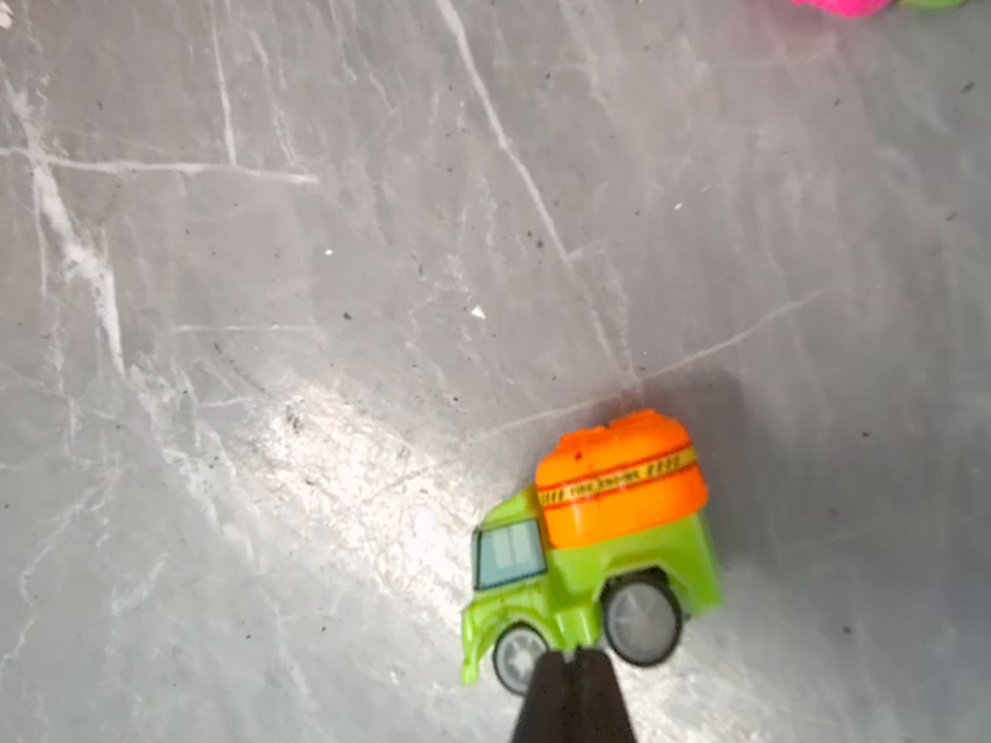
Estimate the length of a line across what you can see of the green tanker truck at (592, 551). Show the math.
True span ~ 4.2 cm
Opposite edges: (472, 578), (707, 526)
Span in pixels = sqrt((707 - 472)**2 + (578 - 526)**2) = 241 px
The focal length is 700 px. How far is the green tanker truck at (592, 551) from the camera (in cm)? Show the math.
Distance = focal length * true span / span in pixels = 700 * 4.2 / 241 = 12.2 cm
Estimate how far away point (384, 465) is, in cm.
15.2
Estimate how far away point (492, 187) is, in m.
0.148
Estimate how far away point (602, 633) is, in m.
0.118
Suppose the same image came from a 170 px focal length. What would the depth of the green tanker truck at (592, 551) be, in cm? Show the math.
Distance = focal length * true span / span in pixels = 170 * 4.2 / 241 = 3.0 cm
